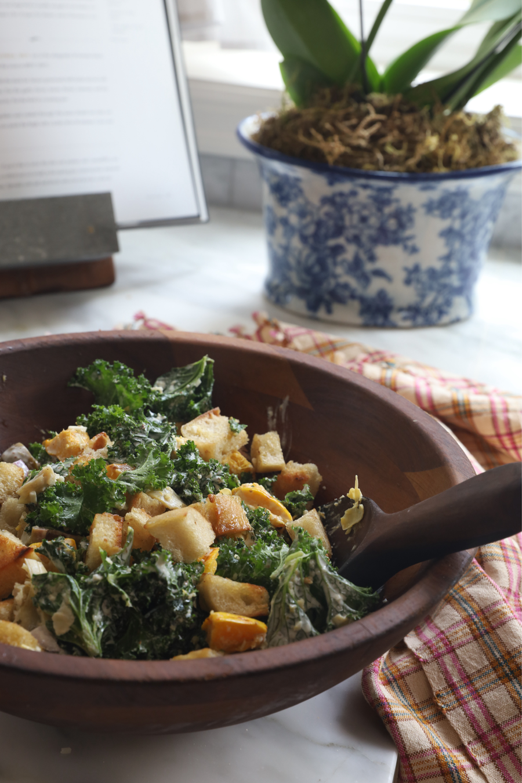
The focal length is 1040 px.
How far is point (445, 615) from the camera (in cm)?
51.0
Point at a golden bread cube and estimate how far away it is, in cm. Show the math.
Location: (232, 597)
Edge pixels: (198, 588), (268, 605)
Apparent span = sqrt((268 - 198)^2 + (605 - 588)^2) = 72 px
True span: about 3.0 cm
Distance = focal length * true span / apparent span = 1040 * 3.0 / 72 = 43.3 cm
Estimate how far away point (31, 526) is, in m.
0.466
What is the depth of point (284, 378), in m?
0.563
